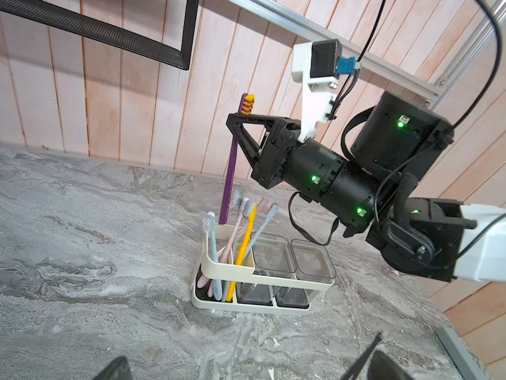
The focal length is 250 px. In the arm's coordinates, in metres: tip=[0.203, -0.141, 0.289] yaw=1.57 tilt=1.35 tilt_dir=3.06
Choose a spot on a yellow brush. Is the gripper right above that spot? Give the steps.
Yellow brush: pixel (244, 242)
Spot straight below the gripper: below the picture
Offset right in the picture ≈ 0.042 m
Offset up in the picture ≈ 0.208 m
Picture right, in the arm's axes = (cos(yaw), sin(yaw)) = (cos(1.57), sin(1.57)) = (0.001, 1.000)
Picture up, in the arm's axes = (-sin(yaw), cos(yaw)) = (-1.000, 0.001)
Move = offset right × picture right + offset up × picture up = 0.042 × (0.001, 1.000) + 0.208 × (-1.000, 0.001) = (-0.208, 0.042) m
Target = tip + move = (0.203, -0.141) + (-0.208, 0.042) = (-0.005, -0.099) m
Length of the move = √((-0.208)² + 0.042²) = 0.212 m
Lined up (within 0.02 m)? 0.212 ≥ 0.02, so no
